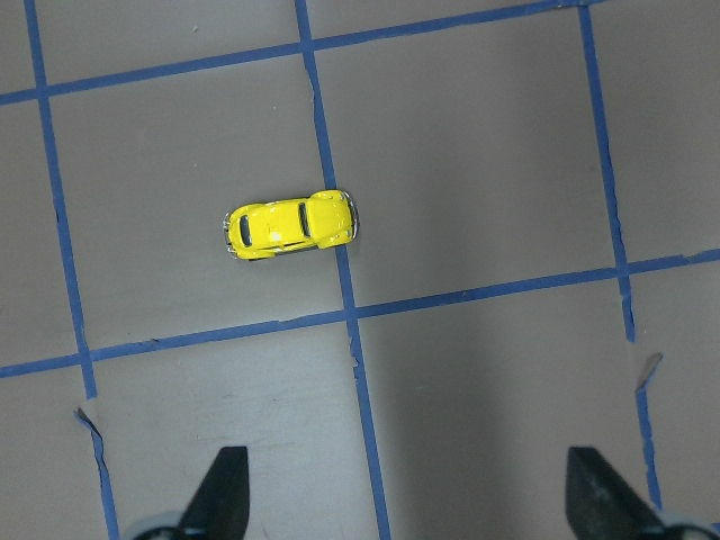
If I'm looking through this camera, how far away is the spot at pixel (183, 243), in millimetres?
roughly 463 mm
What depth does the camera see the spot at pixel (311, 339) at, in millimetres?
roughly 463 mm
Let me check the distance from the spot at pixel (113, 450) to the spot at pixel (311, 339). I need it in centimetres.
roughly 20.4 cm
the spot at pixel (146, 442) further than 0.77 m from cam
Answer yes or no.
no
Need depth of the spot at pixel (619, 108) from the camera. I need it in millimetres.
roughly 455 mm
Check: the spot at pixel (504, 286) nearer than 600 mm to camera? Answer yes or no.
yes
